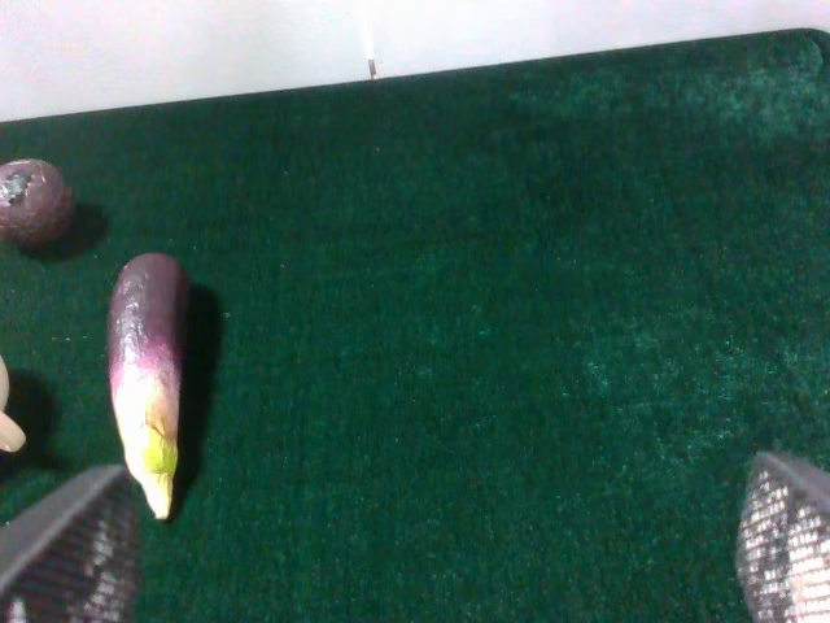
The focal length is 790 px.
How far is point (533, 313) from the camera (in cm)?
49.0
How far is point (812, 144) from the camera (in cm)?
56.7
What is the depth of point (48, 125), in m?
0.667
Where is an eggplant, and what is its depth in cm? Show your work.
Pixel: (147, 377)
Edge pixels: (109, 384), (181, 387)
Apparent size = √((181 - 109)² + (387 - 384)²) = 72 px
Actual size ≈ 3.9 cm
Distance from the camera = focal length × actual size / apparent size = 790 × 3.9 / 72 = 42.8 cm
